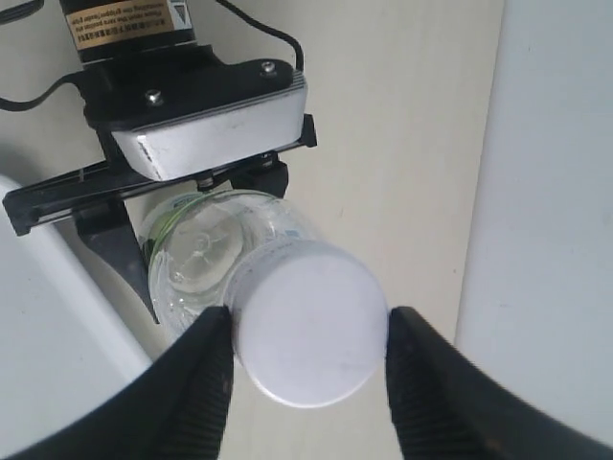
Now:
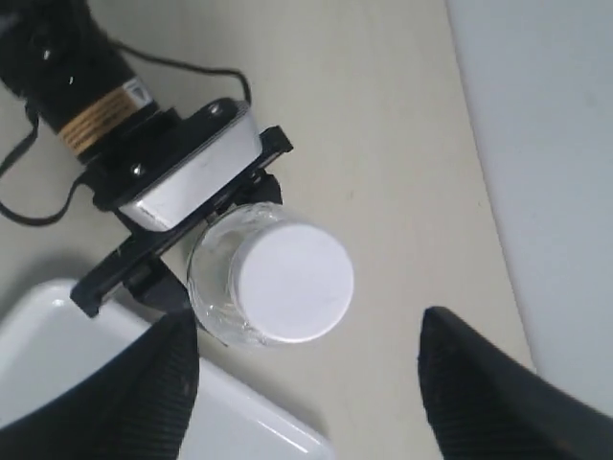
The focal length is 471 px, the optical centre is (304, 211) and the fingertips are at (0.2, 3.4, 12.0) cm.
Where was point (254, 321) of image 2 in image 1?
[251, 369]
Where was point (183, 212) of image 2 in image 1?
[185, 169]
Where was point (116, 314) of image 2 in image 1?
[49, 243]
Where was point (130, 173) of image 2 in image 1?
[144, 99]
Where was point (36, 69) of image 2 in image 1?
out of view
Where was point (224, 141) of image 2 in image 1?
[267, 109]
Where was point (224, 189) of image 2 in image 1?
[236, 162]
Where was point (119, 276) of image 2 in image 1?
[70, 202]
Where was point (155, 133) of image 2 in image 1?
[184, 65]
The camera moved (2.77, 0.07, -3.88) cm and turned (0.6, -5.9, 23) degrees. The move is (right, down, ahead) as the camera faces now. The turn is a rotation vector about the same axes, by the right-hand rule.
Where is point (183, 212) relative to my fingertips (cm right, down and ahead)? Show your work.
Same point in image 1: (185, 169)
Lens distortion: small
Without the rotation = (185, 169) rotated by (-0.6, 5.9, -23) degrees = (228, 214)
Shift in x = 228 - 183 = 45 px
Pixels from centre = 228 - 304 = -76 px
Depth = (focal length × move right - pixels from centre × move ahead) / shift = (471 × 2.77 - (-76) × (-3.88)) / 45 = (1304.67 - 294.88) / 45 = 1009.79 / 45 = 22.4 cm
Right of the camera = (x - centre x) × depth / focal length = (183 - 304) × 22.4 / 471 = -5.8 cm
Down from the camera = (y - centre y) × depth / focal length = (212 - 211) × 22.4 / 471 = 0.0 cm
From the fingertips = (right, down, depth) - fingertips = (-5.8, 0.0, 22.4) - (0.2, 3.4, 12.0) = (-6.0, -3.4, 10.4) cm
Between the fingers? no
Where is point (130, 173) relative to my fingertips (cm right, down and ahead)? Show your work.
Same point in image 1: (144, 99)
Lens distortion: small
Without the rotation = (144, 99) rotated by (-0.6, 5.9, -23) degrees = (167, 167)
Shift in x = 167 - 130 = 37 px
Pixels from centre = 167 - 304 = -137 px
Depth = (focal length × move right - pixels from centre × move ahead) / shift = (471 × 2.77 - (-137) × (-3.88)) / 37 = (1304.67 - 531.56) / 37 = 773.11 / 37 = 20.9 cm
Right of the camera = (x - centre x) × depth / focal length = (130 - 304) × 20.9 / 471 = -7.7 cm
Down from the camera = (y - centre y) × depth / focal length = (173 - 211) × 20.9 / 471 = -1.7 cm
From the fingertips = (right, down, depth) - fingertips = (-7.7, -1.7, 20.9) - (0.2, 3.4, 12.0) = (-7.9, -5.1, 8.9) cm
Between the fingers? no
